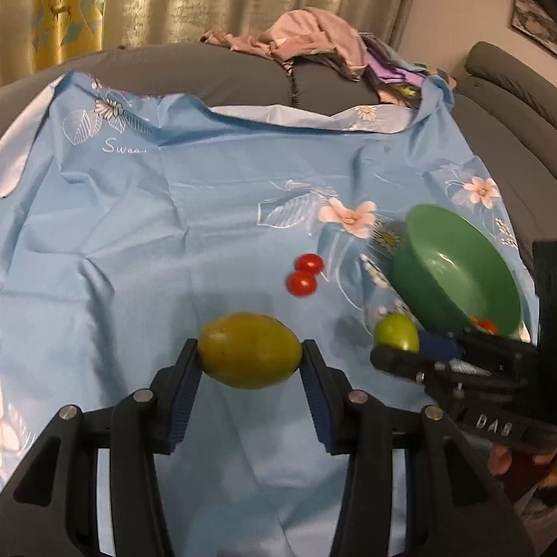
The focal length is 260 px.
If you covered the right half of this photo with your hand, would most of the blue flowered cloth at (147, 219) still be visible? yes
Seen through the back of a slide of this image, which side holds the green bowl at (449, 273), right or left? left
